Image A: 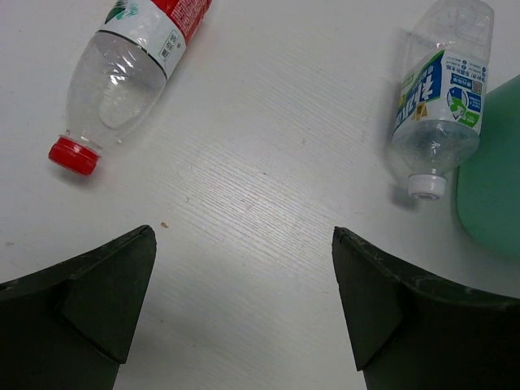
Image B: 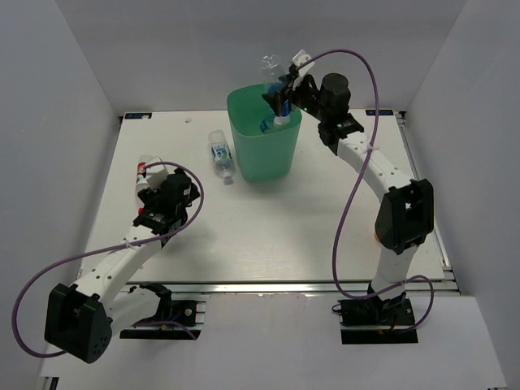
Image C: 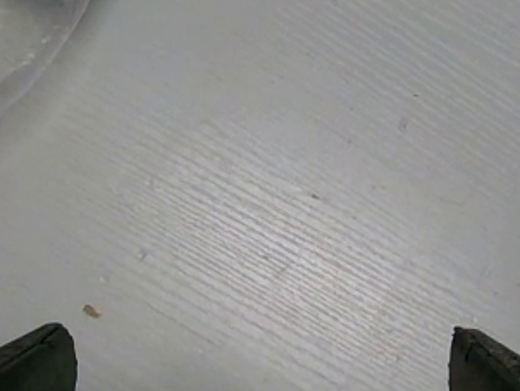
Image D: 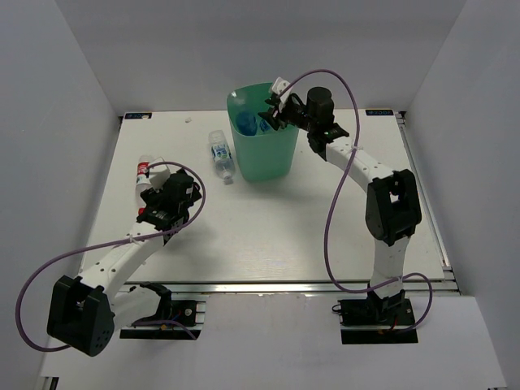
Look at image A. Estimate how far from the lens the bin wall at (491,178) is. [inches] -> 11.4
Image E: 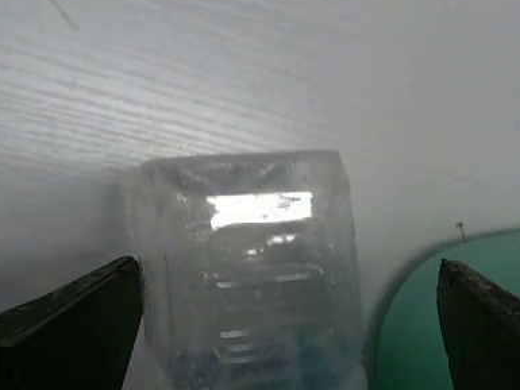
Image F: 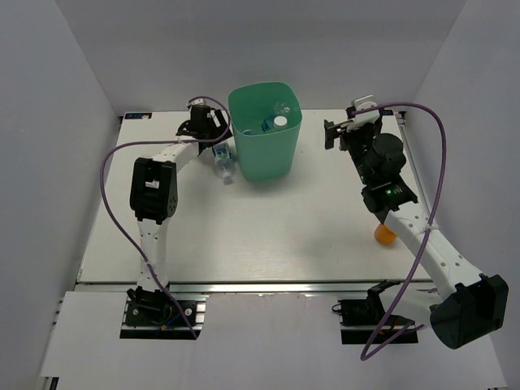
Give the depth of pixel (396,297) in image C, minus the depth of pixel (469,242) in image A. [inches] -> -2.0
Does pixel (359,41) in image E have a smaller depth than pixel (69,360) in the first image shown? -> nope
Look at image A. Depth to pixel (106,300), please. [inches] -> 4.0
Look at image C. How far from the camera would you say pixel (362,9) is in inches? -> 12.1
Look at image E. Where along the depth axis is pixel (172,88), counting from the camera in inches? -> 7.4
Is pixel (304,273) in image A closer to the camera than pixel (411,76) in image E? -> nope
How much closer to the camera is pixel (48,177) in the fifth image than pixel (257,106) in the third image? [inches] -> 4.4
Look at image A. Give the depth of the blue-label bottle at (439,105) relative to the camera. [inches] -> 10.8
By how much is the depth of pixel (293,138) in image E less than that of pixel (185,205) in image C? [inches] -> 2.9
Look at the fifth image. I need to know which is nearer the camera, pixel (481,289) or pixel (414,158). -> pixel (481,289)
